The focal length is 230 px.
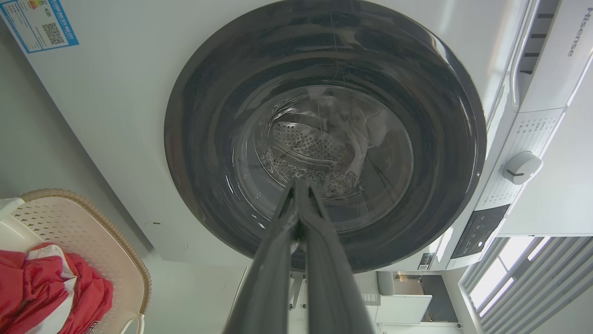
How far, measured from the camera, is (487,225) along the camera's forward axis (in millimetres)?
456

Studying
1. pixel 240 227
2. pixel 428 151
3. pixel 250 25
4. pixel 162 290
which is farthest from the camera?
pixel 162 290

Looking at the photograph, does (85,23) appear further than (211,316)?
No

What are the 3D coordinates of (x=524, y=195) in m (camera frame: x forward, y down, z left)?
(0.419, 0.034, -0.439)

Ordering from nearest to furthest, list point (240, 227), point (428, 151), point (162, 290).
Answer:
1. point (428, 151)
2. point (240, 227)
3. point (162, 290)

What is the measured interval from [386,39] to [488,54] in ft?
0.458

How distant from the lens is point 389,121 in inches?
13.46

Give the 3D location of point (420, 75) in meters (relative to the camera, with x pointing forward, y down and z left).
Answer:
(0.276, -0.128, -0.153)

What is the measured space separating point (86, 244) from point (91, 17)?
357mm

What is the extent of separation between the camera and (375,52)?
0.272m

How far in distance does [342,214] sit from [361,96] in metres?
0.246

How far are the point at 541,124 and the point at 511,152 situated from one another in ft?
0.183

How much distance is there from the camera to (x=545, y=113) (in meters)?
0.321

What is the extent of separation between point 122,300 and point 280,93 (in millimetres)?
469

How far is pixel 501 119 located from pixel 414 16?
208 mm

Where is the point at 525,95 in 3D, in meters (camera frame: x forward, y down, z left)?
(0.303, -0.118, -0.323)

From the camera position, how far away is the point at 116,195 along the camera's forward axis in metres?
0.527

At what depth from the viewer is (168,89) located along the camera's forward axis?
34.5 centimetres

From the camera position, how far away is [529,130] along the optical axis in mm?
336

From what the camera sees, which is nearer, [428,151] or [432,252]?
[428,151]

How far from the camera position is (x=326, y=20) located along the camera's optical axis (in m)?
0.257

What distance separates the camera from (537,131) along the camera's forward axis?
13.29 inches

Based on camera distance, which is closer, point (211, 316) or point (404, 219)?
point (404, 219)
